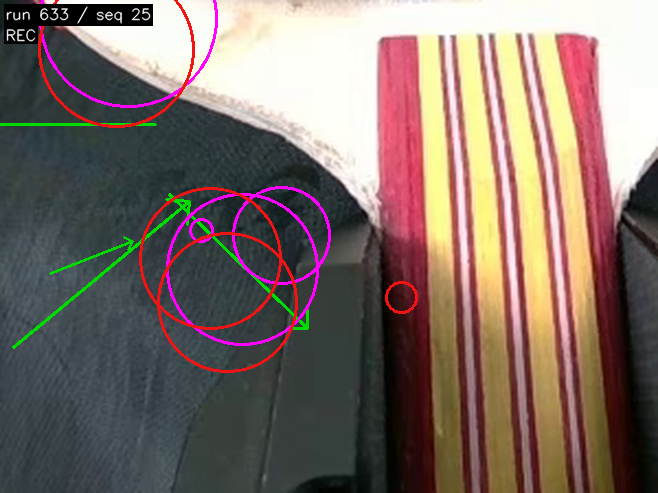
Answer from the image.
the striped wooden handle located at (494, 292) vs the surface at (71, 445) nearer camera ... The striped wooden handle located at (494, 292).
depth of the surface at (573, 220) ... 8.4 cm.
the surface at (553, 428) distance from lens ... 7.8 cm.
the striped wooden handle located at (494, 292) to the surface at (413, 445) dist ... 1.6 cm.
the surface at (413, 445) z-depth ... 7.9 cm.
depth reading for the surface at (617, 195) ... 8.8 cm.
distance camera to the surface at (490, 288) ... 8.2 cm.
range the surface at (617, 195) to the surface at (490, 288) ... 1.8 cm.
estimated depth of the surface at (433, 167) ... 8.9 cm.
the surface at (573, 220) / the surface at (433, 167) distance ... 1.5 cm.
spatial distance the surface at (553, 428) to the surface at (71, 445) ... 7.2 cm.
